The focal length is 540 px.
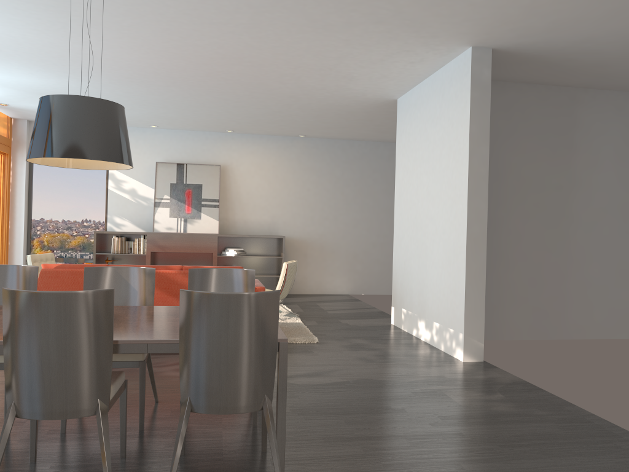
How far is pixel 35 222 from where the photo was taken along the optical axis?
10108 millimetres

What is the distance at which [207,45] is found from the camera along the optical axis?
5.64m

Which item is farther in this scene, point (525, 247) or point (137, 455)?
point (525, 247)

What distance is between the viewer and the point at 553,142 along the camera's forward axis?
675 cm

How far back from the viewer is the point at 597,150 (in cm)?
686

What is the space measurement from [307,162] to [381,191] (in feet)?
5.42

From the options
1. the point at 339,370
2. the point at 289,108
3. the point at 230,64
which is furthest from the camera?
the point at 289,108

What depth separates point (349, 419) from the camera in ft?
12.0

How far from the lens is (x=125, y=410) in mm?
2931

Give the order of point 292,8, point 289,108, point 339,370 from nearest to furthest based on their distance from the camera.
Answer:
point 292,8 < point 339,370 < point 289,108

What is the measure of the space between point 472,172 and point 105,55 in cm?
418

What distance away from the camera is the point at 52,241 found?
400 inches

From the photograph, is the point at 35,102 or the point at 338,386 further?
the point at 35,102

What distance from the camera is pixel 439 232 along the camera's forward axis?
240 inches

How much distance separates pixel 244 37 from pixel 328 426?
12.3 feet

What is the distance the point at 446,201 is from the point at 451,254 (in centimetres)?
59

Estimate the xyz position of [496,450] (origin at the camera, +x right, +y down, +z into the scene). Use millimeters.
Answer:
(1070, 1286, 3200)

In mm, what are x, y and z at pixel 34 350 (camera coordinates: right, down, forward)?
(-1211, 517, 2358)

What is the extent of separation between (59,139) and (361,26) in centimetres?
311

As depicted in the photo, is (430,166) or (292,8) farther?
(430,166)

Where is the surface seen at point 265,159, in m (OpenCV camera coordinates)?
(-0.98, -1.42, 10.80)

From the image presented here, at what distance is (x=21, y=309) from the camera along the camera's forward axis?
2345mm

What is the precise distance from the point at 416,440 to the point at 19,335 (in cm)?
228
